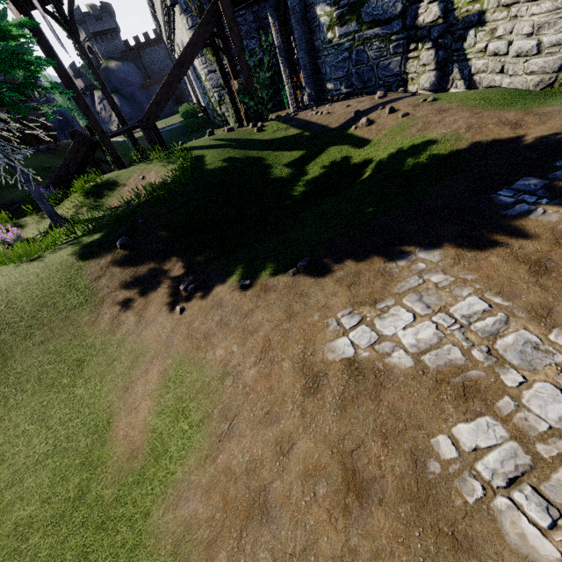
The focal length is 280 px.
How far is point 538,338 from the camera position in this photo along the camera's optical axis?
2.56 meters

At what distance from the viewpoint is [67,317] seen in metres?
5.37

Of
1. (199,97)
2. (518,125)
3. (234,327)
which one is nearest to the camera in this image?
(234,327)

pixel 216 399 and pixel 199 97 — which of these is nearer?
pixel 216 399

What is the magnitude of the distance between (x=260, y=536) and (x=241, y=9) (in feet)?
60.9

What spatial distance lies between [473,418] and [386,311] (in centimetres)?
133

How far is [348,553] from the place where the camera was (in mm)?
1937

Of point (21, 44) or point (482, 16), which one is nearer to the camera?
point (482, 16)

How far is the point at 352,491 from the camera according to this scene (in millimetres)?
2184

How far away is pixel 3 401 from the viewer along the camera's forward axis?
4.39 m

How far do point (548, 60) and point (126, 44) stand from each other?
6921 centimetres

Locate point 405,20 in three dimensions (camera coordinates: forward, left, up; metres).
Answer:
(9.72, -4.30, 9.01)

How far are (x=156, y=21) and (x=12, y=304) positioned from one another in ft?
144

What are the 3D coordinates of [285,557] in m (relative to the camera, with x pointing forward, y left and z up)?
(2.05, -0.04, -2.02)

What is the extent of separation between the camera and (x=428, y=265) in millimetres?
3639

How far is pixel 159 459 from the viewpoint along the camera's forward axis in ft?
9.95

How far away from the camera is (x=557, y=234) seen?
3285 mm

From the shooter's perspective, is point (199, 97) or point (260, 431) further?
point (199, 97)

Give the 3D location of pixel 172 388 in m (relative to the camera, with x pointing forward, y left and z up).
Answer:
(3.64, 1.41, -1.39)

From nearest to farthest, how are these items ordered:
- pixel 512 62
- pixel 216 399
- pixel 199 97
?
1. pixel 216 399
2. pixel 512 62
3. pixel 199 97

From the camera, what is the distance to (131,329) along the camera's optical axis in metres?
4.92

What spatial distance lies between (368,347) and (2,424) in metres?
5.32

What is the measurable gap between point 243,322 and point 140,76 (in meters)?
63.8
